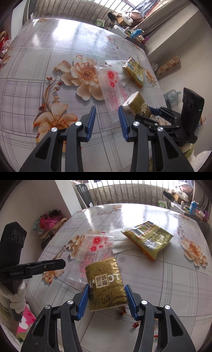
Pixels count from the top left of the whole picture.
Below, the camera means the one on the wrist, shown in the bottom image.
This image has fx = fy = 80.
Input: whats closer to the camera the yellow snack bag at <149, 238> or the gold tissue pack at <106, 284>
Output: The nearer one is the gold tissue pack.
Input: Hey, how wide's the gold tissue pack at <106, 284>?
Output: Around 45 millimeters across.
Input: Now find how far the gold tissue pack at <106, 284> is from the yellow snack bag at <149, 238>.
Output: Roughly 125 millimeters.
